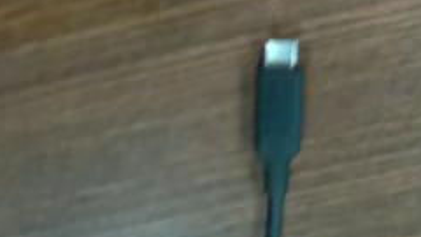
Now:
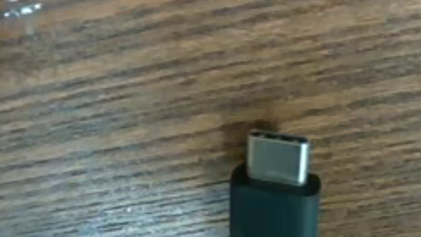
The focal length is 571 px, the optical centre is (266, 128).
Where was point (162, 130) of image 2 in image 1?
[216, 46]
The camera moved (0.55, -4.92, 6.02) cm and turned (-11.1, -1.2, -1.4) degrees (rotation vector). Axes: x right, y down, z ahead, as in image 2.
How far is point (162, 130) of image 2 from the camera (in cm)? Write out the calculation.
Match in image 1: (216, 46)
Lens distortion: small
Without the rotation = (216, 46) rotated by (11.1, 1.2, 1.4) degrees = (229, -73)
Disparity in y = -73 - 130 = -203 px
Pixels from centre = -73 - 128 = -201 px
Depth = (focal length · move down - pixels from centre · move ahead) / disparity = (571 · (-4.92) - (-201) · 6.02) / (-203) = (-2809.32 - (-1210.02)) / (-203) = -1599.3 / (-203) = 7.9 cm
